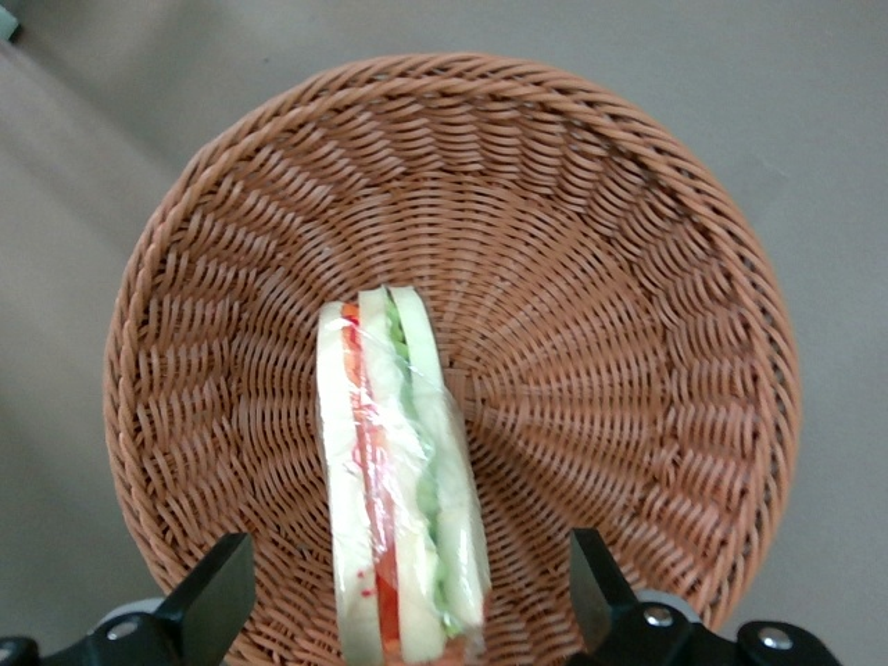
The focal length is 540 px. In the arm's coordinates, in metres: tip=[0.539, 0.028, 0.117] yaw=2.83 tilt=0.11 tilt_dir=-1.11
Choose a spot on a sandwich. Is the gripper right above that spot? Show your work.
Sandwich: pixel (394, 486)
Spot straight below the gripper: (416, 490)
Error right in the picture ≈ -0.009 m
Error up in the picture ≈ 0.000 m
Picture right, in the arm's axes = (cos(yaw), sin(yaw)) = (cos(2.83), sin(2.83)) = (-0.952, 0.307)
Picture up, in the arm's axes = (-sin(yaw), cos(yaw)) = (-0.307, -0.952)
Move = error right × picture right + error up × picture up = -0.009 × (-0.952, 0.307) + 0.000 × (-0.307, -0.952) = (0.009, -0.003) m
Goal = tip + move = (0.539, 0.028) + (0.009, -0.003) = (0.548, 0.025) m
Length of the move = √(0.009² + (-0.003)²) = 0.009 m
Lined up (within 0.02 m)? 0.009 < 0.02, so yes
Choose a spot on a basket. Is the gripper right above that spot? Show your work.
Basket: pixel (626, 321)
Spot straight below the gripper: (416, 490)
Error right in the picture ≈ 0.091 m
Error up in the picture ≈ 0.053 m
Picture right, in the arm's axes = (cos(yaw), sin(yaw)) = (cos(2.83), sin(2.83)) = (-0.952, 0.307)
Picture up, in the arm's axes = (-sin(yaw), cos(yaw)) = (-0.307, -0.952)
Move = error right × picture right + error up × picture up = 0.091 × (-0.952, 0.307) + 0.053 × (-0.307, -0.952) = (-0.103, -0.023) m
Goal = tip + move = (0.539, 0.028) + (-0.103, -0.023) = (0.436, 0.005) m
Length of the move = √((-0.103)² + (-0.023)²) = 0.106 m
Lined up (within 0.02 m)? 0.106 ≥ 0.02, so no
